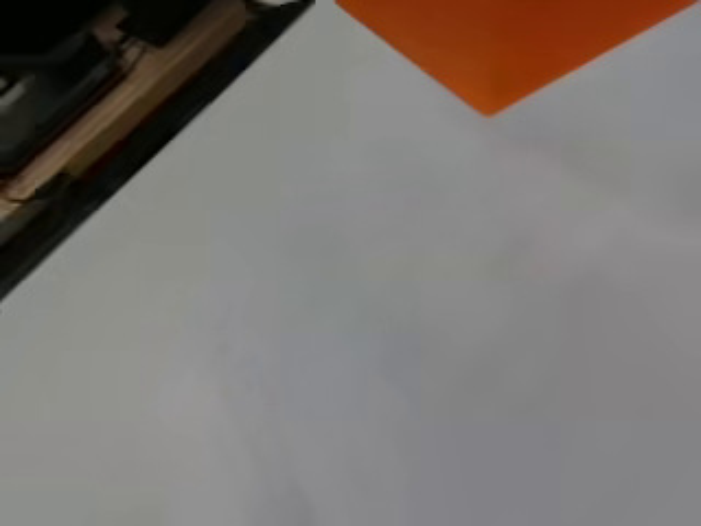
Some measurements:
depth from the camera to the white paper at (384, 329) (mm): 341
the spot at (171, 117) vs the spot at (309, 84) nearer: spot at (309, 84)
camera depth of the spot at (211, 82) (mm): 1066
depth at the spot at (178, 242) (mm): 488
